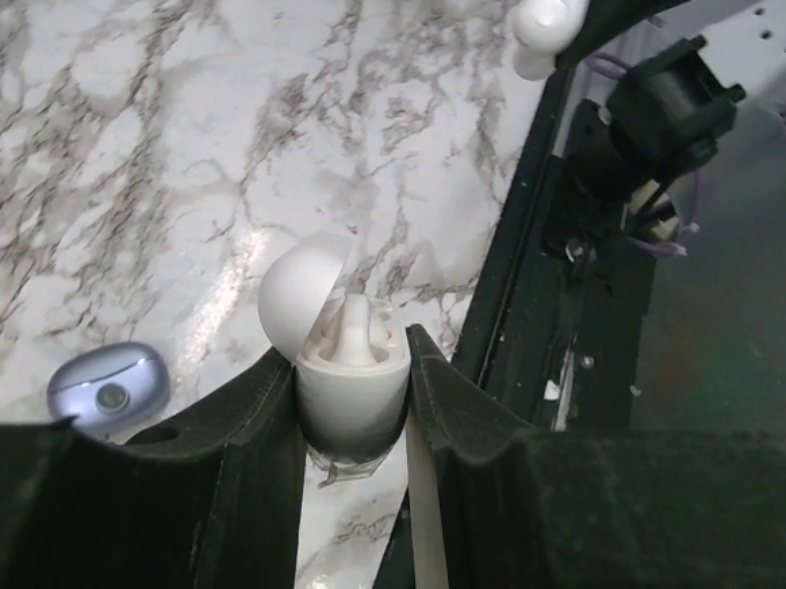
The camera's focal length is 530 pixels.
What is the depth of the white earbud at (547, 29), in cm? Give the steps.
Actual size ≈ 1.6 cm
Opposite edges: (515, 8), (568, 44)
Size in pixels = √((568 - 515)² + (44 - 8)²) = 64 px
Distance = focal length · actual size / size in pixels = 530 · 1.6 / 64 = 13.2 cm
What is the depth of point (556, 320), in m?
0.44
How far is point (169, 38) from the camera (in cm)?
43.3
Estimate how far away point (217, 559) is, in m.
0.06
